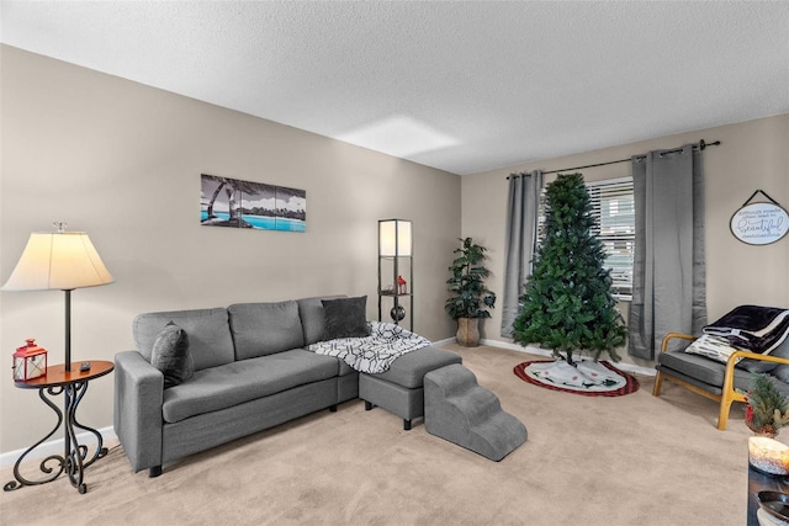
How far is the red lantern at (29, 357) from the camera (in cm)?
209.6
